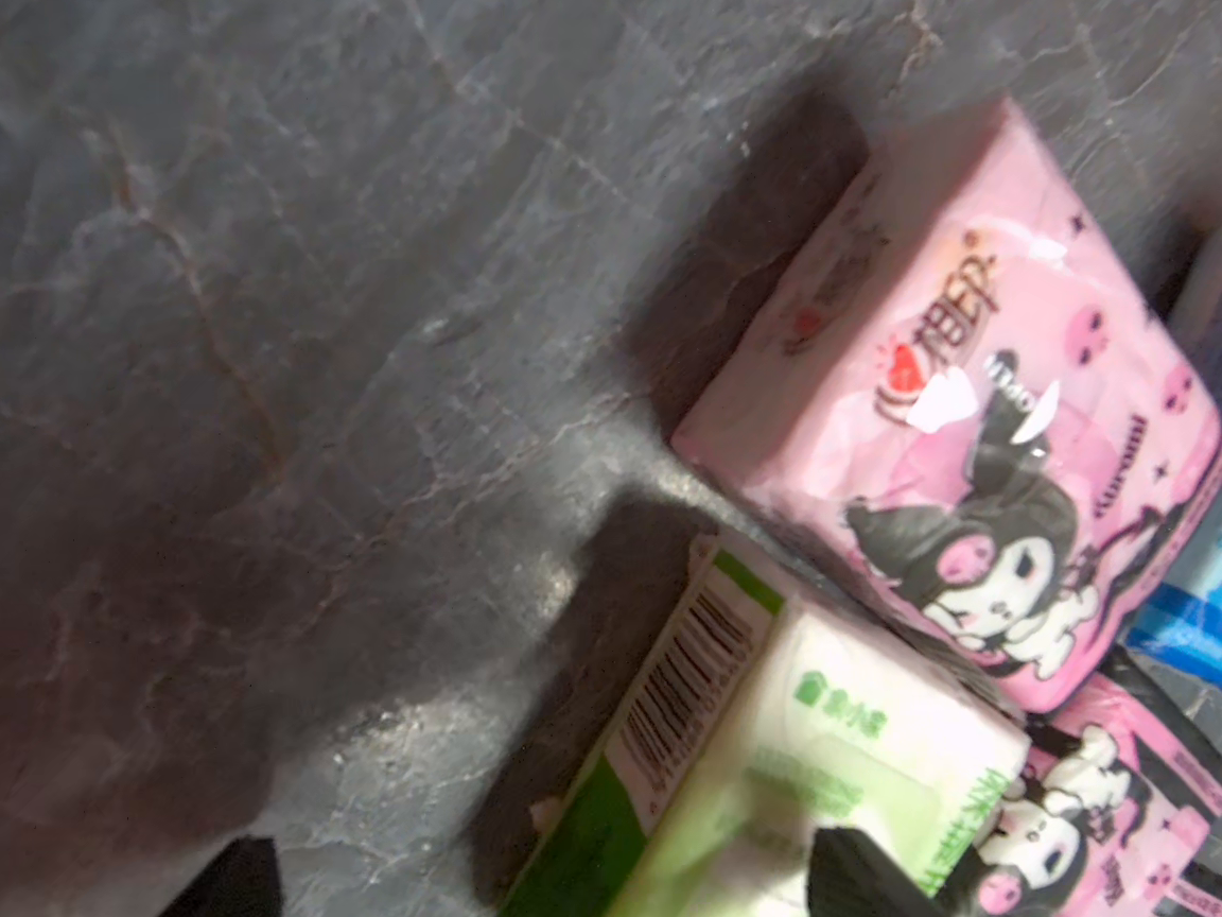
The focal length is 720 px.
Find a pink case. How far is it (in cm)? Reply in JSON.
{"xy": [953, 413], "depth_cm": 8.9}
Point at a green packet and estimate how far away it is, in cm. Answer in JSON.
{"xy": [783, 727], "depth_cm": 9.3}
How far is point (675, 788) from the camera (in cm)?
9.6
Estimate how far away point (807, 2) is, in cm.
10.0
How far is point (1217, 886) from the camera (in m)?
0.144
